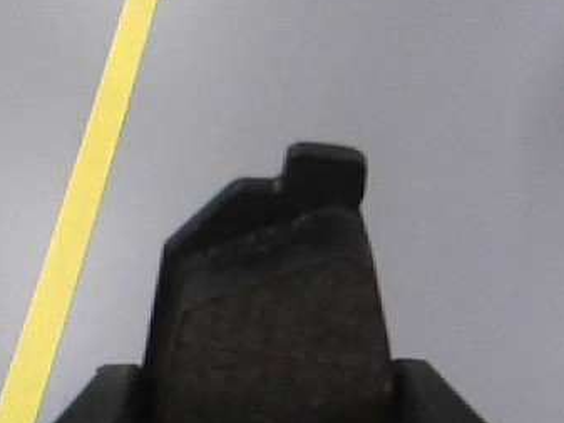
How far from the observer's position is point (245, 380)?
0.110 m

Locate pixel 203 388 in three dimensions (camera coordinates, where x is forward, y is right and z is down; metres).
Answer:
(0.110, -0.010, 0.024)

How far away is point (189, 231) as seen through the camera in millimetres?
125

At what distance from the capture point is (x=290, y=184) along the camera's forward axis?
0.393ft

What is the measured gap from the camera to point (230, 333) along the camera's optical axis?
0.367 feet

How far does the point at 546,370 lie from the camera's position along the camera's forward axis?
3.765 ft

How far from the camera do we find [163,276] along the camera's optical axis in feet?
0.409

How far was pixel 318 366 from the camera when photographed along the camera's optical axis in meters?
0.111

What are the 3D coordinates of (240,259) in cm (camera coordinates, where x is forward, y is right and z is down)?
(11.9, -0.6, 0.7)

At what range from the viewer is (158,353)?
11.2 cm

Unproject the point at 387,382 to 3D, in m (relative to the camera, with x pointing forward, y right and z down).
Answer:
(0.107, 0.014, 0.022)

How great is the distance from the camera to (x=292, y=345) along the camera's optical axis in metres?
0.112
